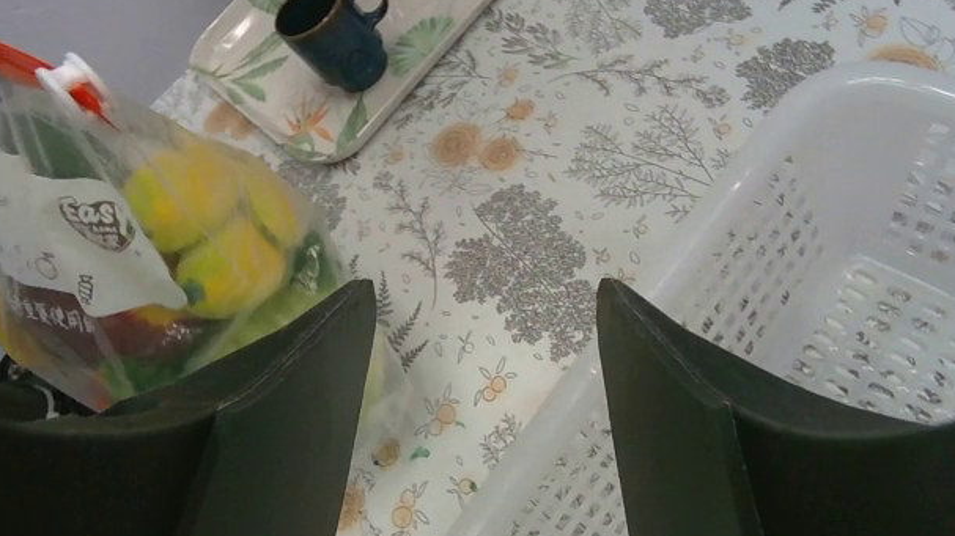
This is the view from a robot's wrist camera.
Is a leftward sweep from the image centre the one that risks meeting the blue cup?

yes

Suppose two copies of the blue cup slid sideways at the same speed in opposite directions. Which way, left or right, is the one that exits the photo last going?

right

